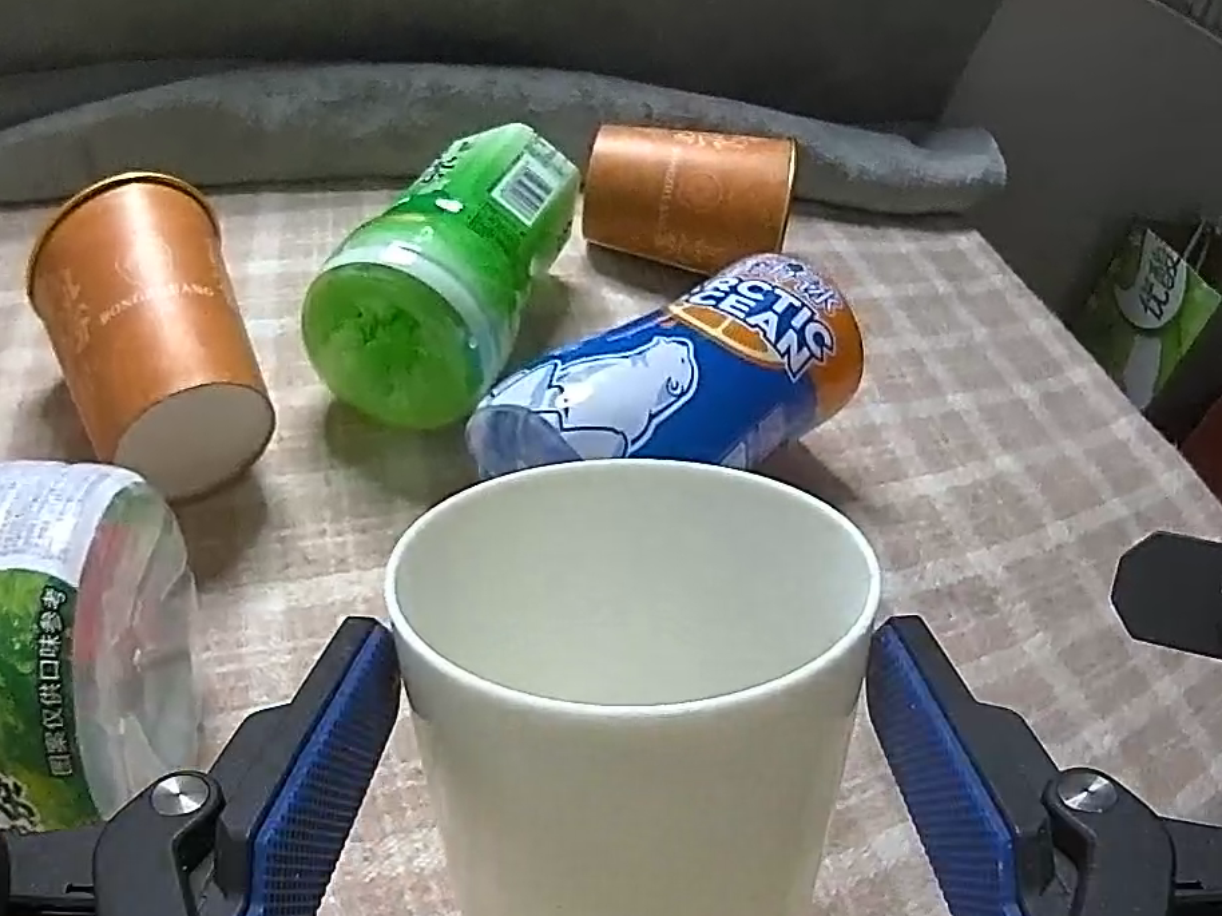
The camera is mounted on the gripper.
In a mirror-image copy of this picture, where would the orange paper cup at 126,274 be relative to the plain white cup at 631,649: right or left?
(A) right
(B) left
(A)
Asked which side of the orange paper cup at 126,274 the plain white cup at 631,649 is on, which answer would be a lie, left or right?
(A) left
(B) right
(A)
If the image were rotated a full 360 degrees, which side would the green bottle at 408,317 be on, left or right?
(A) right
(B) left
(B)
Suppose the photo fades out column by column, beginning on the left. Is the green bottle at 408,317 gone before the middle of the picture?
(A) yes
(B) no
(A)
